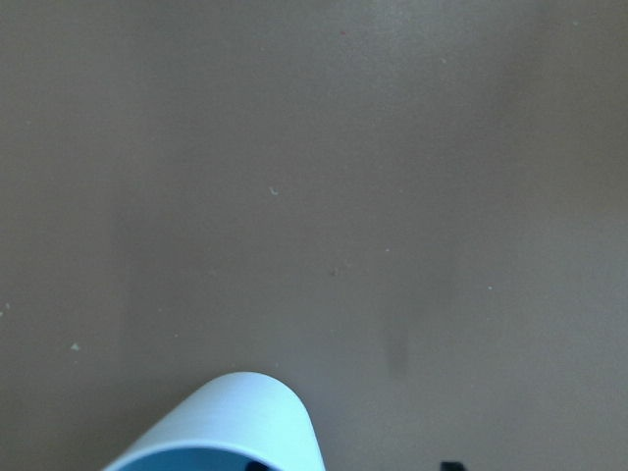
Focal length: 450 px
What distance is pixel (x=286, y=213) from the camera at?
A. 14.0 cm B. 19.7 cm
B.
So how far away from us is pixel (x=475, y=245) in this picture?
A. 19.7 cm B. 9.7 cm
A.
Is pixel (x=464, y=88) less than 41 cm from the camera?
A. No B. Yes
B.
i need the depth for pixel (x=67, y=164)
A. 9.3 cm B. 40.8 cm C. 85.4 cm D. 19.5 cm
D.
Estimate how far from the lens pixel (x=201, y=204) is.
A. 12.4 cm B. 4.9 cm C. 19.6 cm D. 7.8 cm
C.
